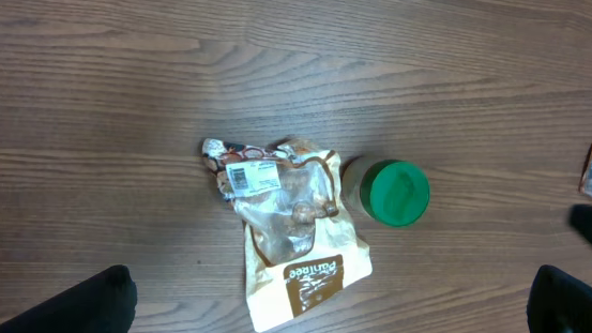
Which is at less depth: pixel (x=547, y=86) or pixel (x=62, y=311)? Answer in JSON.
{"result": "pixel (x=62, y=311)"}
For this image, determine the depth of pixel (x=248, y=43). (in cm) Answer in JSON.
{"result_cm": 37.8}
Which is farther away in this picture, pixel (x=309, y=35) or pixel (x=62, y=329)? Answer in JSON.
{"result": "pixel (x=309, y=35)"}
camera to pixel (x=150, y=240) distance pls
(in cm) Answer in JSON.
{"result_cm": 37.7}
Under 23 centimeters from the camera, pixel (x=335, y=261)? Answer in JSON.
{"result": false}
